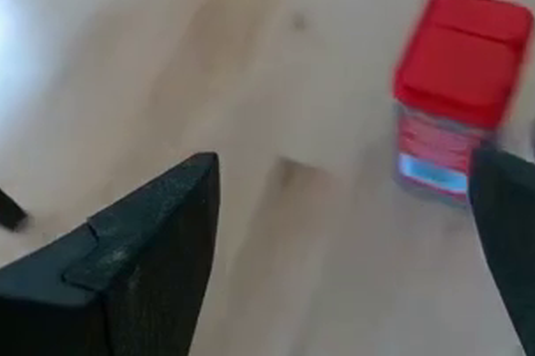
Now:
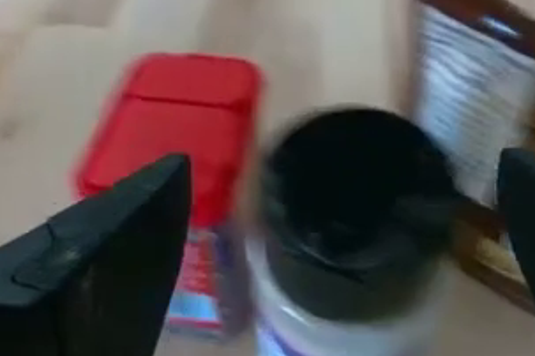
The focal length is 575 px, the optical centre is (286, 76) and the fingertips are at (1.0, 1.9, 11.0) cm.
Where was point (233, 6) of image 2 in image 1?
out of view
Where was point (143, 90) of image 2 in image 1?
[440, 19]
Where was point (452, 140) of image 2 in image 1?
out of view
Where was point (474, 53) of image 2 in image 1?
out of view
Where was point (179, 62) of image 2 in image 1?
[469, 1]
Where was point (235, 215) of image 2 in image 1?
[507, 122]
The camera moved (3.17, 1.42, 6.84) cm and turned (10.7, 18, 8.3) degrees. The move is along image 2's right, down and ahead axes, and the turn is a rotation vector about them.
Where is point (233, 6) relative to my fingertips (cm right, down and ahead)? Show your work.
In image 1: out of view, so can't triangulate
Depth ≈ 36.0 cm
Right of the camera = (x − centre x) × depth ÷ focal length = (233 − 286) × 36.0 ÷ 575 = -3.3 cm
Down from the camera = (y − centre y) × depth ÷ focal length = (6 − 76) × 36.0 ÷ 575 = -4.4 cm
From the fingertips = (right, down, depth) − fingertips = (-3.3, -4.4, 36.0) − (1.0, 1.9, 11.0) = (-4.3, -6.3, 25.0) cm
If I closed now, would that point be between the fingertips? no
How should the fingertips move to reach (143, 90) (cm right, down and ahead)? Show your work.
In image 1: (440, 19)
Lens distortion: small
With the camera's turn undone = (440, 19) rotated by (-10.7, -18, -8.3) degrees = (254, 119)
Disparity in x = 254 − 143 = 111 px
Pixels from centre = 254 − 286 = -32 px
Depth = (focal length × move right − pixels from centre × move ahead) ÷ disparity = (575 × 3.17 − (-32) × 6.84) ÷ 111 = (1822.75 − (-218.88)) ÷ 111 = 2041.63 ÷ 111 = 18.4 cm
Right of the camera = (x − centre x) × depth ÷ focal length = (143 − 286) × 18.4 ÷ 575 = -4.6 cm
Down from the camera = (y − centre y) × depth ÷ focal length = (90 − 76) × 18.4 ÷ 575 = 0.4 cm
From the fingertips = (right, down, depth) − fingertips = (-4.6, 0.4, 18.4) − (1.0, 1.9, 11.0) = (-5.6, -1.5, 7.4) cm
If I closed now, would that point be between the fingertips? no
